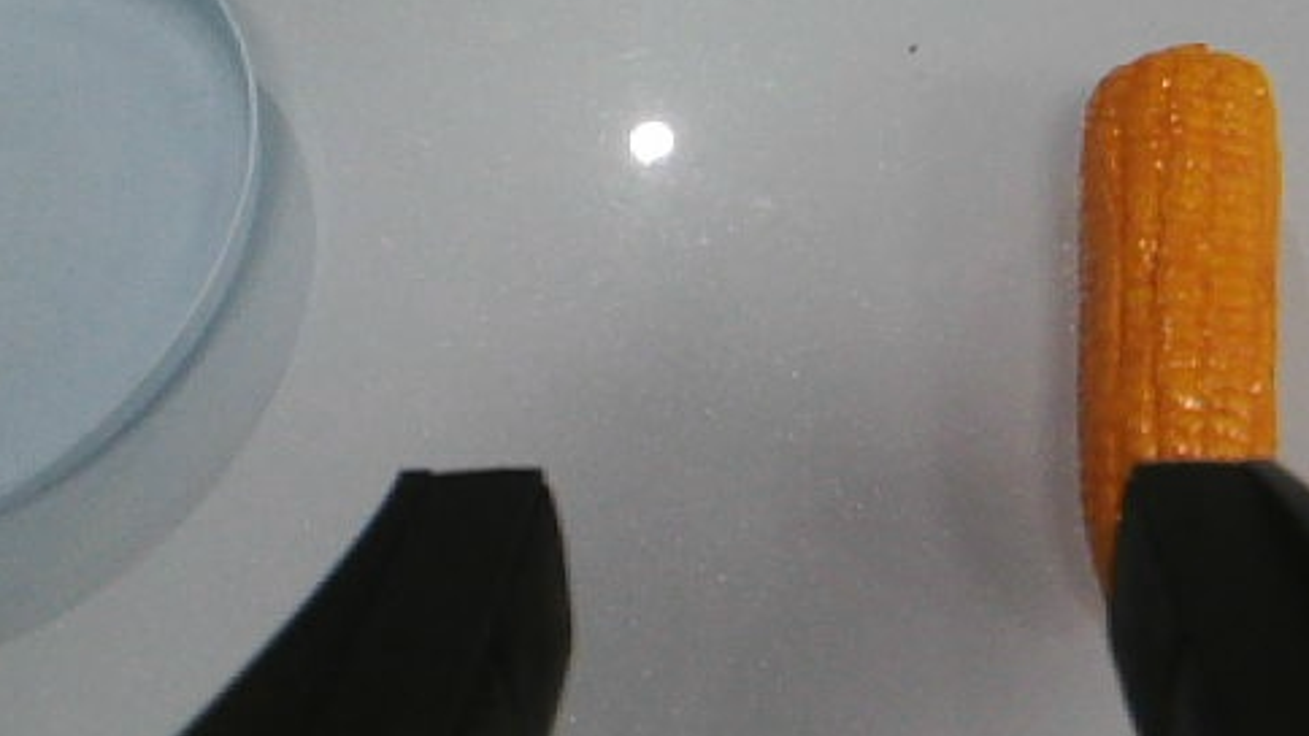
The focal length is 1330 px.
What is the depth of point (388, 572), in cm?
9.6
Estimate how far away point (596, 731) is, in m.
0.29
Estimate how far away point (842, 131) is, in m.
0.35
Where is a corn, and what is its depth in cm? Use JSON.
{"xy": [1183, 282], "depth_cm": 27.9}
